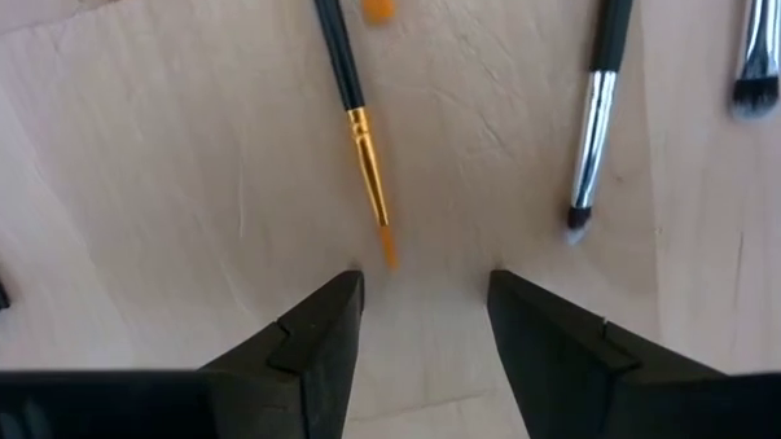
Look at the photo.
If you packed items into a bag while scanning the picture left to right, would the silver-ferruled brush at pixel (x=589, y=122) go in after the gold-ferruled brush at pixel (x=368, y=172)? -> yes
If a robot mixed up left and right and fetched what it thought was the left one of the silver-ferruled brush at pixel (x=589, y=122) and the gold-ferruled brush at pixel (x=368, y=172) in this image, which would it bring, the silver-ferruled brush at pixel (x=589, y=122) or the gold-ferruled brush at pixel (x=368, y=172)? -> the silver-ferruled brush
